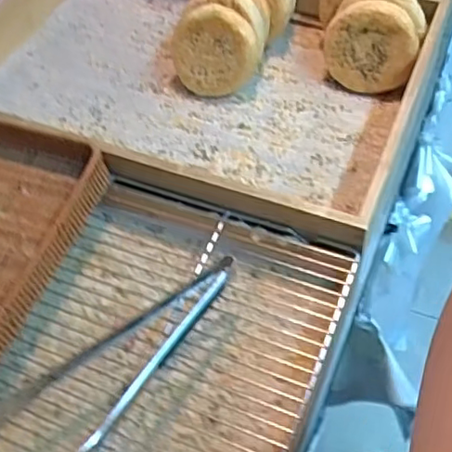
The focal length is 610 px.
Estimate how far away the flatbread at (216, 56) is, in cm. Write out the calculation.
Edge pixels: (214, 3), (214, 98)
Actual span ≈ 12.8 cm
Apparent span = 98 - 3 = 95 px
Distance from the camera = focal length * actual span / apparent span = 610 * 12.8 / 95 = 82.2 cm
